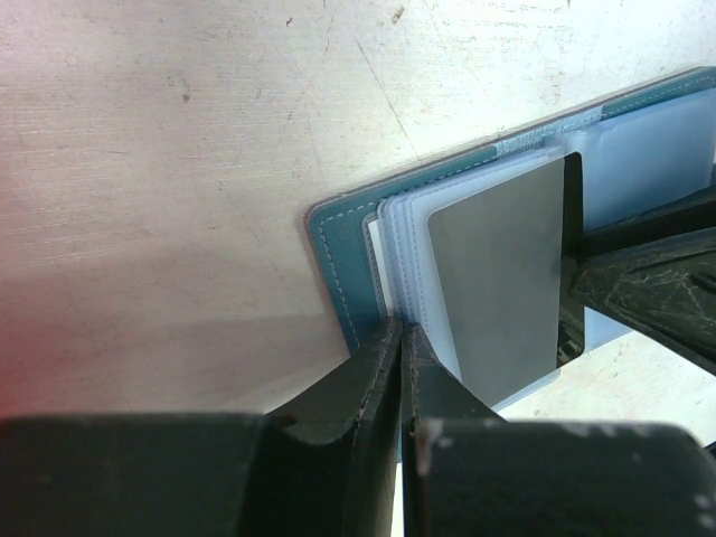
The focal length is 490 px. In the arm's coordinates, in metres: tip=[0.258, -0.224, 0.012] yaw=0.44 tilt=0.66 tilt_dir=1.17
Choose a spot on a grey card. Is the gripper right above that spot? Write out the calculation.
Grey card: pixel (498, 229)
Spot straight below the gripper: (392, 320)
Error right in the picture: about 0.032 m
Error up in the picture: about 0.028 m
Picture right, in the arm's axes = (cos(yaw), sin(yaw)) = (cos(0.44), sin(0.44)) = (0.905, 0.426)
Picture up, in the arm's axes = (-sin(yaw), cos(yaw)) = (-0.426, 0.905)
Move = error right * picture right + error up * picture up = 0.032 * (0.905, 0.426) + 0.028 * (-0.426, 0.905) = (0.017, 0.039) m
Target = tip + move = (0.258, -0.224) + (0.017, 0.039) = (0.275, -0.185) m
Length of the move = sqrt(0.017^2 + 0.039^2) = 0.043 m
Lined up (within 0.02 m)? 0.043 >= 0.02, so no
